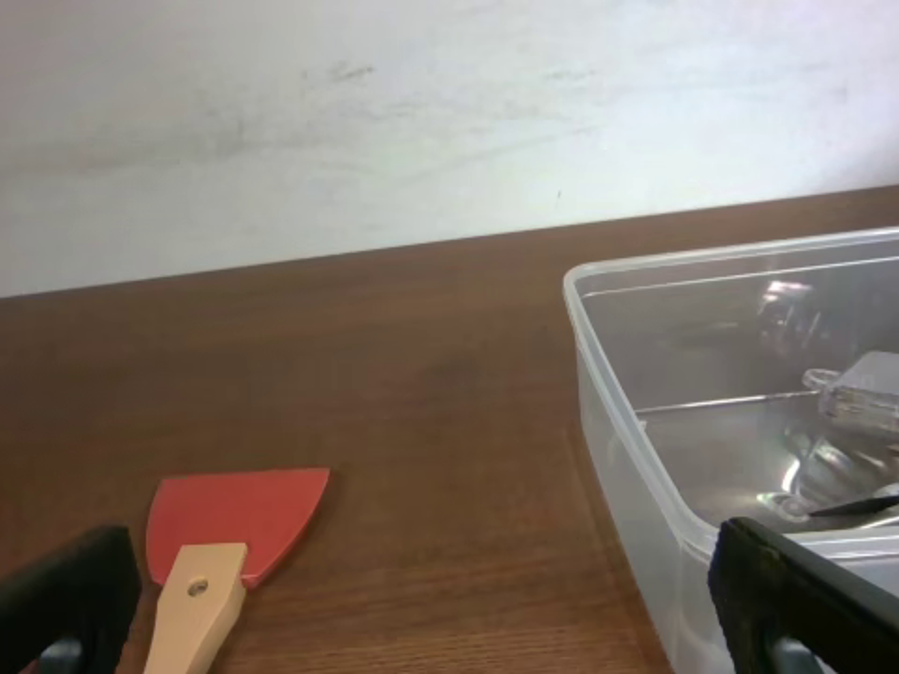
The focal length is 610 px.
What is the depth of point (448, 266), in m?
0.576
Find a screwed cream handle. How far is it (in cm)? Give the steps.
Location: (199, 601)
Edges: (158, 601), (237, 617)
Size in pixels = sqrt((237 - 158)**2 + (617 - 601)**2) = 81 px
Physical size ~ 3.6 cm
Distance = focal length * physical size / size in pixels = 610 * 3.6 / 81 = 27.1 cm
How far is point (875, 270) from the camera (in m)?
0.323
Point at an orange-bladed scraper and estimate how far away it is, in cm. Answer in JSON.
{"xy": [229, 517], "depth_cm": 31.6}
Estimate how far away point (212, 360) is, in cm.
48.3
